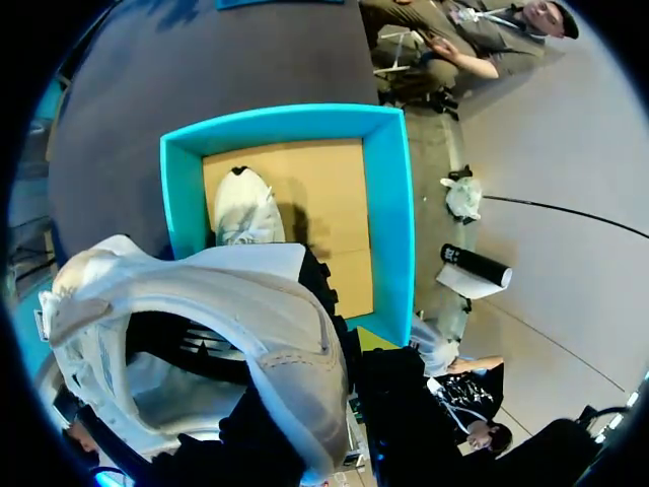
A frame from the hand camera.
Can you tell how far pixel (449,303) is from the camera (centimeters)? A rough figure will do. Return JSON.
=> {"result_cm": 165}
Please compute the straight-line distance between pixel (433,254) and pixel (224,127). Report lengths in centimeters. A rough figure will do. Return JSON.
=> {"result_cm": 151}
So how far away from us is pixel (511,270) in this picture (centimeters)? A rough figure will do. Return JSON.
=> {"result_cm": 95}
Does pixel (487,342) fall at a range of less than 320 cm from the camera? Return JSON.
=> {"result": true}
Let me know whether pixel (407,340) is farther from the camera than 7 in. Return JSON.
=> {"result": true}
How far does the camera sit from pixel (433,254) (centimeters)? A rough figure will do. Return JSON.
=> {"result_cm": 145}
